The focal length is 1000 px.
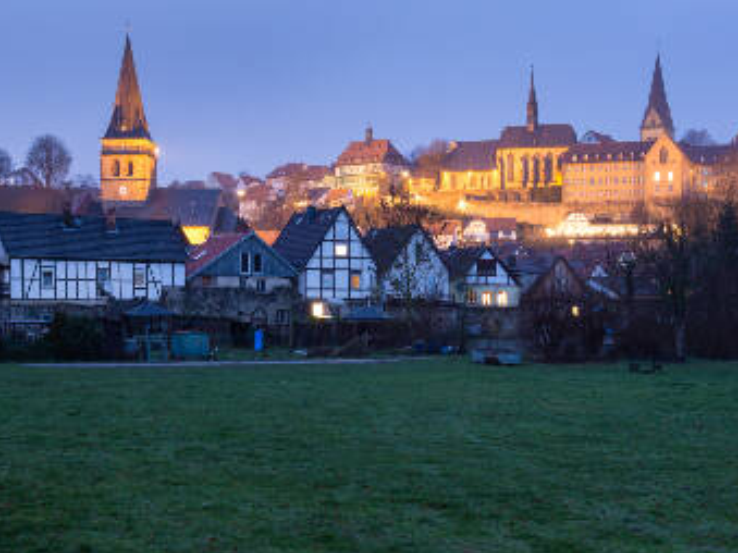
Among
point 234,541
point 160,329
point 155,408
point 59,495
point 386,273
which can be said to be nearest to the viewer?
point 234,541

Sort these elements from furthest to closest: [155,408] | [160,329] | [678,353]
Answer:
[160,329] > [678,353] > [155,408]

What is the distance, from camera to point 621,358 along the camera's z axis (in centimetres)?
3685

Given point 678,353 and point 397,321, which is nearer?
point 678,353

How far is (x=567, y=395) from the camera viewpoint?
22091 millimetres

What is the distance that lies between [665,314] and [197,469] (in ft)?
101

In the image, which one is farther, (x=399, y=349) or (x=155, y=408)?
(x=399, y=349)

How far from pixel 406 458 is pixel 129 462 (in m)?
3.50

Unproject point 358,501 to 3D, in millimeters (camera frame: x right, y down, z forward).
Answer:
(-110, 2382, 10590)

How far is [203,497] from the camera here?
1065 cm

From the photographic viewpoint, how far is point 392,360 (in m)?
35.0

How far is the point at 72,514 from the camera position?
9.77 metres

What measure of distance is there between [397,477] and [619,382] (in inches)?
611

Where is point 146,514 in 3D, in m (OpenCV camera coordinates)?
(-2.13, 2.30, 9.82)

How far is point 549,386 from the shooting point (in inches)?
962

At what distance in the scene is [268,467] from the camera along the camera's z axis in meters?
12.5

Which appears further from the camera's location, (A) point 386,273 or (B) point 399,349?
(A) point 386,273

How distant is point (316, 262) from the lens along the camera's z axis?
52216 millimetres

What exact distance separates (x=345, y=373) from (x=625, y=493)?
686 inches

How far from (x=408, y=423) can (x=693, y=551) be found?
8326mm

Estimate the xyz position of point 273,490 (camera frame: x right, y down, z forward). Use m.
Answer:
(-1.04, 2.35, 11.07)

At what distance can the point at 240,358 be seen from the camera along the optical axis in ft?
116

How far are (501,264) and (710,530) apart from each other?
4893 centimetres
